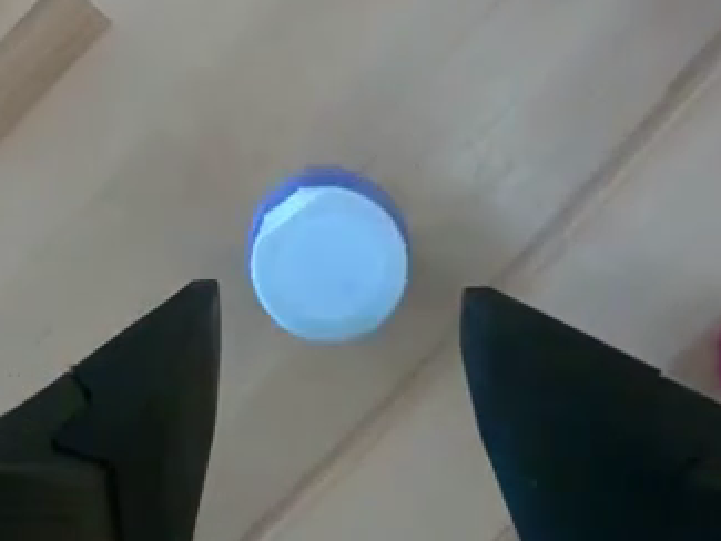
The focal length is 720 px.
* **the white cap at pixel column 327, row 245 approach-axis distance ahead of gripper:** 17 mm.
